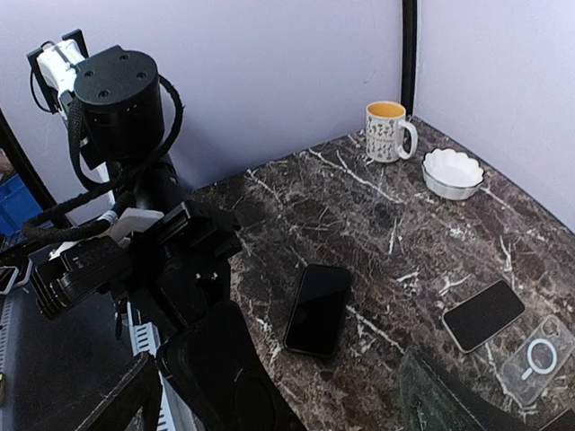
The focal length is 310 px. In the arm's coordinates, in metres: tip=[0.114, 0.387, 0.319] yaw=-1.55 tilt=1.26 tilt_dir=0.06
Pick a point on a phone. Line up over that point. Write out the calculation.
Phone: at (478, 319)
Where the gripper would land: below the picture
Offset right in the picture ~ 0.256 m
Offset up in the picture ~ 0.133 m
Picture right, in the arm's axes = (cos(yaw), sin(yaw)) = (cos(-1.55), sin(-1.55)) = (0.021, -1.000)
Picture up, in the arm's axes = (-sin(yaw), cos(yaw)) = (1.000, 0.021)
Move = offset right * picture right + offset up * picture up = 0.256 * (0.021, -1.000) + 0.133 * (1.000, 0.021) = (0.138, -0.253) m
Target = tip + move = (0.114, 0.387) + (0.138, -0.253) = (0.252, 0.134) m
Distance to move = sqrt(0.138**2 + (-0.253)**2) = 0.288 m
Lined up already (within 0.02 m)? 0.288 >= 0.02, so no
